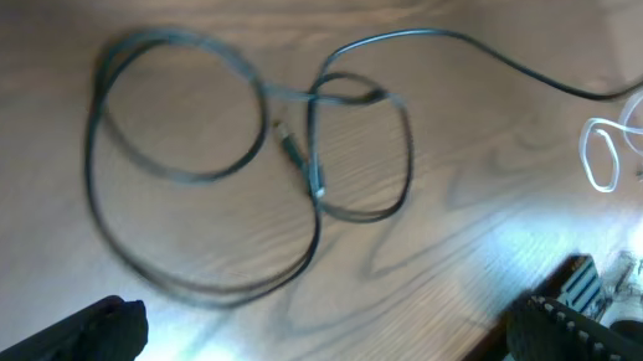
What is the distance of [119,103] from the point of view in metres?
0.291

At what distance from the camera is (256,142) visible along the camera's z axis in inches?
13.49

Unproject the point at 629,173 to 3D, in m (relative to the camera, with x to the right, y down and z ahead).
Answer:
(0.566, -0.014, 0.720)

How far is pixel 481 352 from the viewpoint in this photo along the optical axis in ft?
1.501

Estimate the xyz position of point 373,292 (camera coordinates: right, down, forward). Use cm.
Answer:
(5.0, 10.7, 38.8)

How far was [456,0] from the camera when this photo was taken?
1.668 ft

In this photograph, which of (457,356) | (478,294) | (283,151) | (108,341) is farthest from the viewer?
(478,294)

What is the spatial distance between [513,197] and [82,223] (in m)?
0.483

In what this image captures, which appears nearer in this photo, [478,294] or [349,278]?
[349,278]

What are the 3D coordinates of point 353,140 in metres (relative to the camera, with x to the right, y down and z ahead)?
(0.031, -0.039, 0.396)

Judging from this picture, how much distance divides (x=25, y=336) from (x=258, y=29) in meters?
0.283

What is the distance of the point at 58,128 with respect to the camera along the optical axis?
0.270 meters

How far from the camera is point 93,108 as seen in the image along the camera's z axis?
0.282 meters

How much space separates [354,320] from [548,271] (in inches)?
13.01

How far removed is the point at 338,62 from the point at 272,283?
0.219 meters

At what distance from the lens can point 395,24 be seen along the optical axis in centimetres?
44.6

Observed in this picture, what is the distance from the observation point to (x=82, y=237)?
0.886ft

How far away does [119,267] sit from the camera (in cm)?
27.9

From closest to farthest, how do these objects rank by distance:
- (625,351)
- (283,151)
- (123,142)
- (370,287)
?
(625,351) → (123,142) → (283,151) → (370,287)

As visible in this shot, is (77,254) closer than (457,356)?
Yes

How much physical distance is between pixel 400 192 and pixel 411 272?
3.27 inches

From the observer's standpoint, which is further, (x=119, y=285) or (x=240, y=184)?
(x=240, y=184)

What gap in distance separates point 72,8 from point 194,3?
0.287ft
